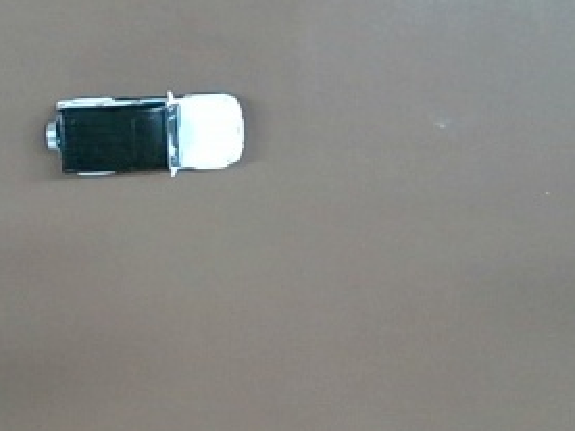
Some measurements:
### How far is the surface at <482, 67> away from the white jeep toy near <151, 134>?
roughly 238 mm

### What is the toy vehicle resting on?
The toy vehicle is resting on a plain brown surface.

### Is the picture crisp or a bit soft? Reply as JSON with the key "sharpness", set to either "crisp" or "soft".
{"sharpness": "soft"}

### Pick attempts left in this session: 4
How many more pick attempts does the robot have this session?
4 pick attempts

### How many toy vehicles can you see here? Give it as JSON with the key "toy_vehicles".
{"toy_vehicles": 1}

### Say how far the surface at <338, 263> is from the surface at <109, 305>.
roughly 170 mm

